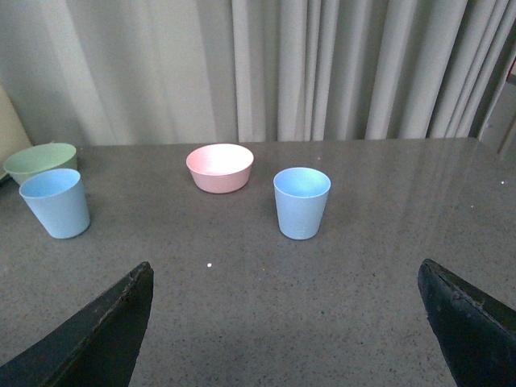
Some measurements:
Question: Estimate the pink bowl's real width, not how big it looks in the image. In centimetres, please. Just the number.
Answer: 11.2

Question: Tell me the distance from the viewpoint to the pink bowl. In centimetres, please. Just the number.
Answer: 62.9

